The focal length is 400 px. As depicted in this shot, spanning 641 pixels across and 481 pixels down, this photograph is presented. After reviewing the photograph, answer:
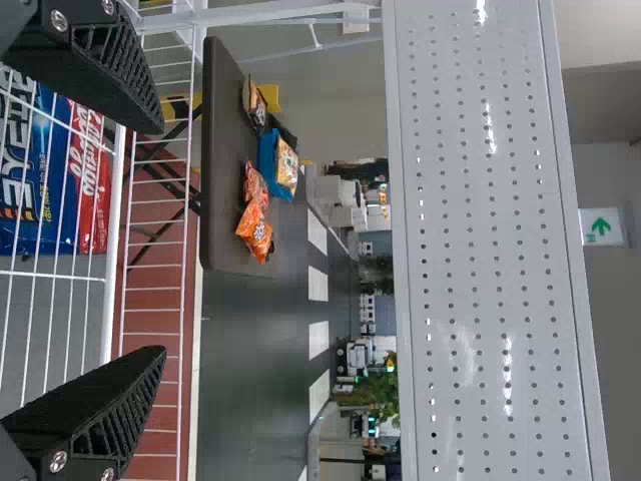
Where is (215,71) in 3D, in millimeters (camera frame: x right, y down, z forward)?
(-356, -545, 1282)

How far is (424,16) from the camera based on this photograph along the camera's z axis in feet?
1.523

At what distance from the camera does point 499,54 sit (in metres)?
0.445

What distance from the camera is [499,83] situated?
0.440 metres

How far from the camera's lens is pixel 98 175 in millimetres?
483

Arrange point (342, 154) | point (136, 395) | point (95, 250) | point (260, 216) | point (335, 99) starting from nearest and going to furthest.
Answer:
1. point (136, 395)
2. point (95, 250)
3. point (260, 216)
4. point (335, 99)
5. point (342, 154)

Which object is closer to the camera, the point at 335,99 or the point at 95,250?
the point at 95,250

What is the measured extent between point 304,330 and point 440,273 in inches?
205.78

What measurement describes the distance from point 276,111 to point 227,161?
25.29 inches

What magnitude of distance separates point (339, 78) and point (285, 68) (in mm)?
242

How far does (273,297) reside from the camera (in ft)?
14.244

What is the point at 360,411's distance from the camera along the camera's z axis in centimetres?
723.2

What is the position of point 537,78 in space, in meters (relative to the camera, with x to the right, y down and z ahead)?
(0.237, -0.178, 0.436)

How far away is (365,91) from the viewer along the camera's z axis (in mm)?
1749

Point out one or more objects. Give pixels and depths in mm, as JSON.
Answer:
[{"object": "dark table", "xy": [225, 180], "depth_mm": 1319}]

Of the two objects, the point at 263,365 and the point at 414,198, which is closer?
the point at 414,198

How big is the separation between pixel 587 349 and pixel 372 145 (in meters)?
1.956

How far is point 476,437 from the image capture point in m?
0.391
